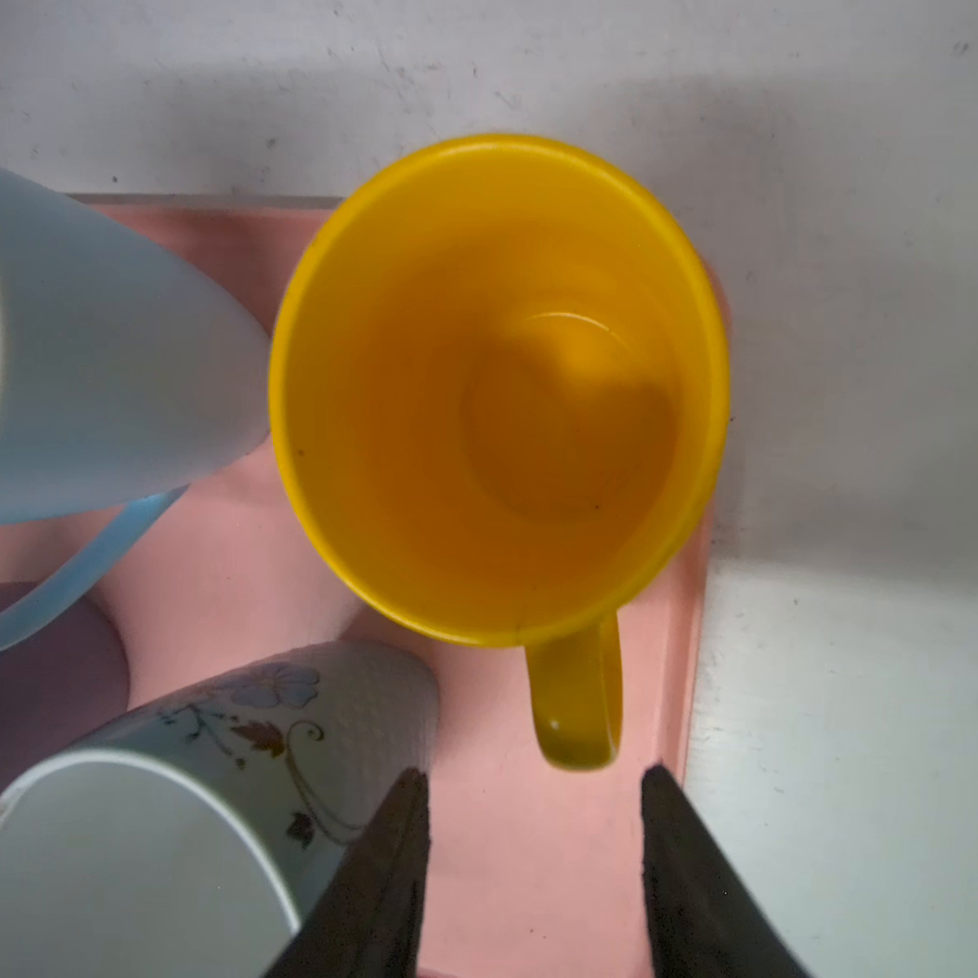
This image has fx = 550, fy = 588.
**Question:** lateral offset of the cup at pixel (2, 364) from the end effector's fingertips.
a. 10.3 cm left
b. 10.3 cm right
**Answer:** a

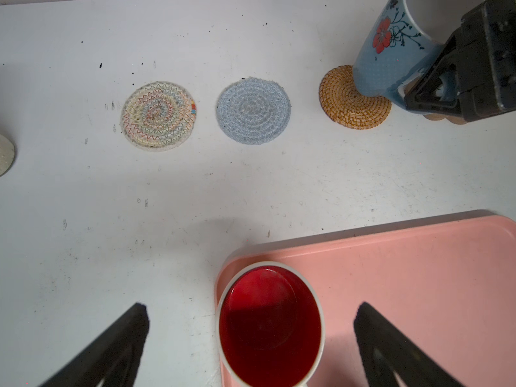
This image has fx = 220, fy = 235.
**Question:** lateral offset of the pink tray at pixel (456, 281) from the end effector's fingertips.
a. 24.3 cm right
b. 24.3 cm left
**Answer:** a

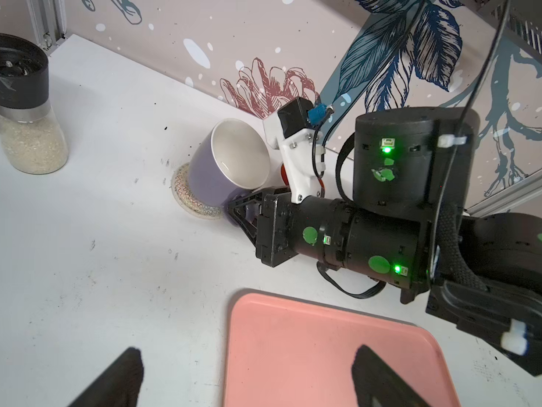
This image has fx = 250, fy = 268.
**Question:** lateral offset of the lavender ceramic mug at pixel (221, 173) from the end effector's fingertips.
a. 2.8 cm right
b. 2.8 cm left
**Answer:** b

